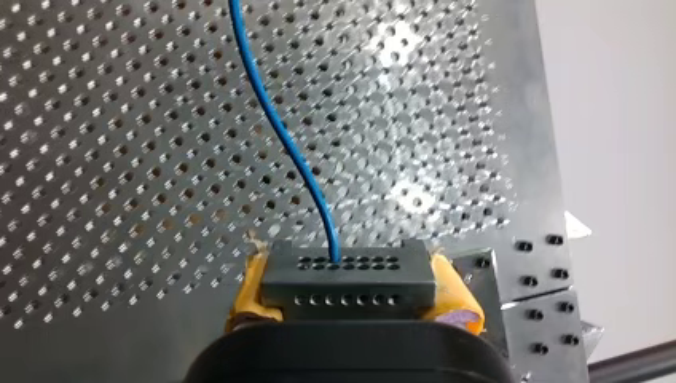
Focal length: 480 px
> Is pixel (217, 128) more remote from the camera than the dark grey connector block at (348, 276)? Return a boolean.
true
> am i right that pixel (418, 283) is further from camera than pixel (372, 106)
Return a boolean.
false
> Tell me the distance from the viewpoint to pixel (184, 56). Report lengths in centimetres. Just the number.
36.3
